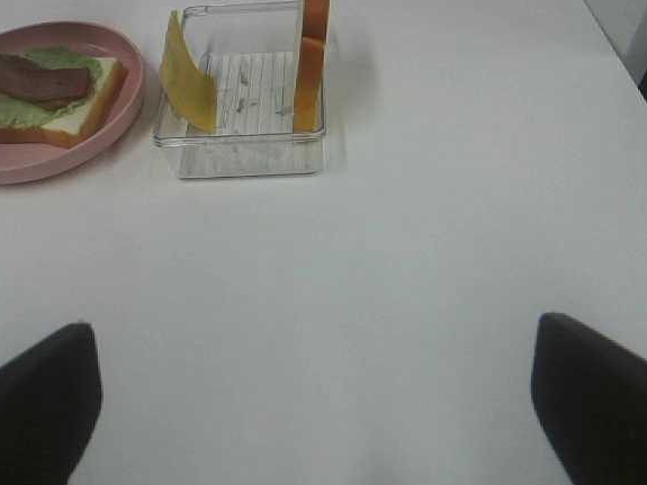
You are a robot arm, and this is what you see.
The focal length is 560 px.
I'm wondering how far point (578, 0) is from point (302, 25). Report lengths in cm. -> Somewhere around 35.3 centimeters.
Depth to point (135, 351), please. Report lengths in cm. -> The depth is 37.0 centimeters.
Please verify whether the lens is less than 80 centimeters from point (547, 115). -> Yes
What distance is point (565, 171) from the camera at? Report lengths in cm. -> Somewhere near 44.5 centimeters.
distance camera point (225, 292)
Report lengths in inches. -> It's about 15.5 inches away.
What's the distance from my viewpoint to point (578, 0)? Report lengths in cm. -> Looks like 58.4 centimeters.
